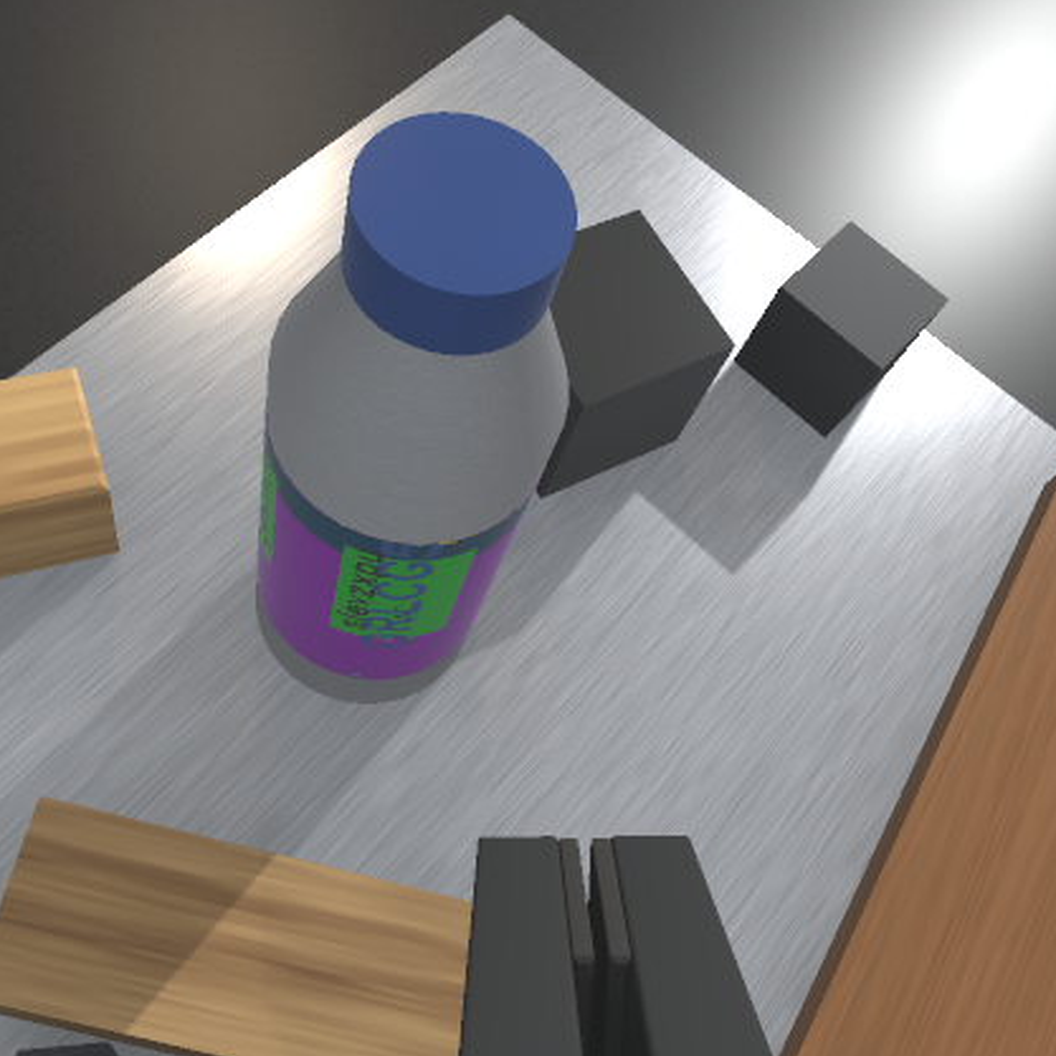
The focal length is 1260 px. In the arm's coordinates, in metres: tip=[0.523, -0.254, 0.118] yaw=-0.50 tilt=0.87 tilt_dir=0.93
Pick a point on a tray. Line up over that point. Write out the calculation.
Tray: at (1042, 882)
Where the gripper would land if lowered vertically: (405, 1052)
Offset right in the picture ~ 0.143 m
Offset up in the picture ~ 0.038 m
Picture right, in the arm's axes = (cos(yaw), sin(yaw)) = (cos(-0.50), sin(-0.50)) = (0.878, -0.479)
Picture up, in the arm's axes = (-sin(yaw), cos(yaw)) = (0.479, 0.878)
Move = offset right * picture right + offset up * picture up = 0.143 * (0.878, -0.479) + 0.038 * (0.479, 0.878) = (0.144, -0.035) m
New position = tip + move = (0.523, -0.254) + (0.144, -0.035) = (0.667, -0.289) m
Distance to move = sqrt(0.144**2 + (-0.035)**2) = 0.148 m
Lined up already (within 0.02 m)? 0.148 >= 0.02, so no
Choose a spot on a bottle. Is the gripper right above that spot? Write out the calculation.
Bottle: at (411, 406)
Where the gripper would land if lowered vertically: (405, 1052)
Offset right in the picture ~ -0.011 m
Offset up in the picture ~ 0.078 m
Picture right, in the arm's axes = (cos(yaw), sin(yaw)) = (cos(-0.50), sin(-0.50)) = (0.878, -0.479)
Picture up, in the arm's axes = (-sin(yaw), cos(yaw)) = (0.479, 0.878)
Move = offset right * picture right + offset up * picture up = -0.011 * (0.878, -0.479) + 0.078 * (0.479, 0.878) = (0.028, 0.074) m
New position = tip + move = (0.523, -0.254) + (0.028, 0.074) = (0.551, -0.180) m
Distance to move = sqrt(0.028**2 + 0.074**2) = 0.079 m
Lined up (within 0.02 m)? 0.079 >= 0.02, so no
